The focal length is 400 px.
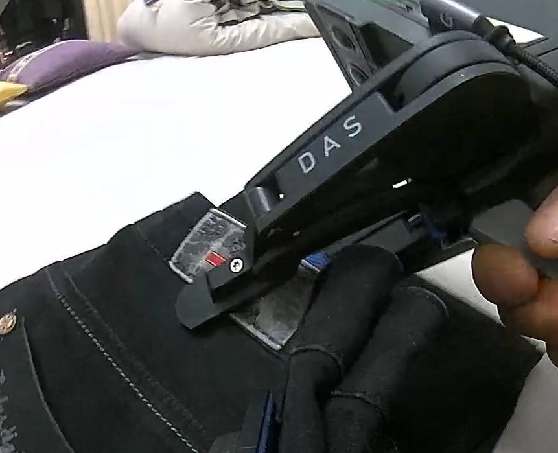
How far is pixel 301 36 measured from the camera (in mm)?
1167

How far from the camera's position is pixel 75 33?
210.1cm

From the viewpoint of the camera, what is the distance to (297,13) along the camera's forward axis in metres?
1.146

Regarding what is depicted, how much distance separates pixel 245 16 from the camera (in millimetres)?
1066

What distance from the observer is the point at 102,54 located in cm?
117.4

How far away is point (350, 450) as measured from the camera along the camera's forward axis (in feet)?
0.236

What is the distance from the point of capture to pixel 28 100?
39.54 inches

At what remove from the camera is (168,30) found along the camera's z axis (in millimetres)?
991

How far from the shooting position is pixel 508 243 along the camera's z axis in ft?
0.328
